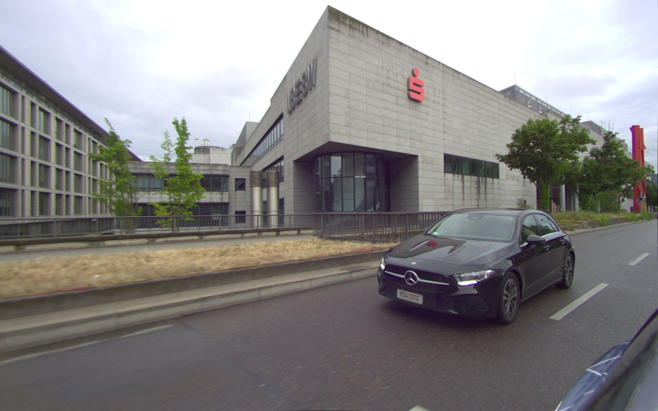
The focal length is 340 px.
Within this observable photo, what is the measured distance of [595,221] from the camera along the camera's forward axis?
20.4 m

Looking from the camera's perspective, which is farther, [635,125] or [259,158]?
[635,125]

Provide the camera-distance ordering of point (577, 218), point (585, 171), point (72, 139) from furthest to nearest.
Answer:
1. point (72, 139)
2. point (585, 171)
3. point (577, 218)

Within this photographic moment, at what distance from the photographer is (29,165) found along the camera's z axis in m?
42.5

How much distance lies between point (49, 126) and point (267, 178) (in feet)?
149

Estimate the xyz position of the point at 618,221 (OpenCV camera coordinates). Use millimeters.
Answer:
(21296, 1416, 24698)

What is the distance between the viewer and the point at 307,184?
27.7m

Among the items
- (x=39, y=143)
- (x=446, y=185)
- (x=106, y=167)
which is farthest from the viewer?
(x=39, y=143)

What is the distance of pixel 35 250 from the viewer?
11490 mm

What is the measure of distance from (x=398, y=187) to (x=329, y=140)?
10.0 meters

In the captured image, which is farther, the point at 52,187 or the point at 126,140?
the point at 52,187

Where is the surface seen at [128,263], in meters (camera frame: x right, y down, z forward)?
(-3.85, 1.18, 6.69)

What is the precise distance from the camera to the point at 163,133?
19419 millimetres

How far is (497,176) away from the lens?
1304 inches

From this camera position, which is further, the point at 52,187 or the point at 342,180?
the point at 52,187

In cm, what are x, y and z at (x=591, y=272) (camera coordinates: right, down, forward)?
(563, 144, 719)

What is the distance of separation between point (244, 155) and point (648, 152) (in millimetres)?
73055

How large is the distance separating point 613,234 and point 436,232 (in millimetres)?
15606

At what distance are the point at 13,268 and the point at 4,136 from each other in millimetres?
43799

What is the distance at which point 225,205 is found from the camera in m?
46.3

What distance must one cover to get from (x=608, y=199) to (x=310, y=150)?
117ft

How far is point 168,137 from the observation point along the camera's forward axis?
64.8ft

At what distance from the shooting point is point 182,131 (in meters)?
19.8
